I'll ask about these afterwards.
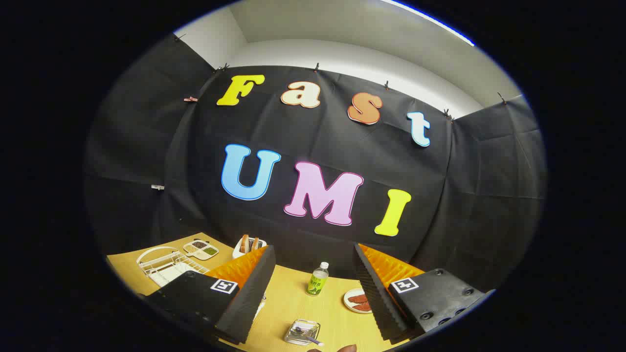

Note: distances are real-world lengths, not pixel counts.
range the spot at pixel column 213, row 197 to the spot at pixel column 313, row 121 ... 74.4 centimeters
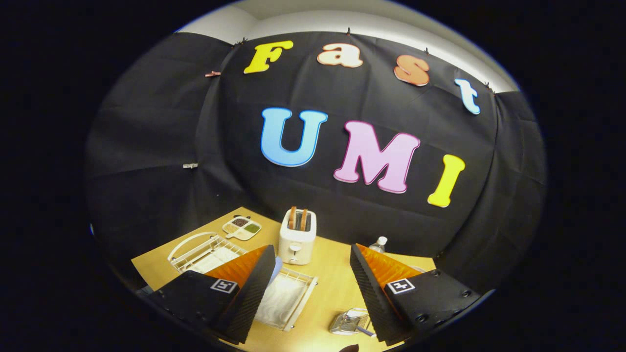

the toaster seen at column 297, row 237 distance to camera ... 47.3 centimeters
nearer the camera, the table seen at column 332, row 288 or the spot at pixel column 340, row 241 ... The table seen at column 332, row 288
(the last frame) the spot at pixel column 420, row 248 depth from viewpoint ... 69.5 centimeters
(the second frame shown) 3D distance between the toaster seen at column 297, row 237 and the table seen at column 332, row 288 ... 23.8 centimeters
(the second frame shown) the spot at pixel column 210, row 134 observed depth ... 80.1 centimeters
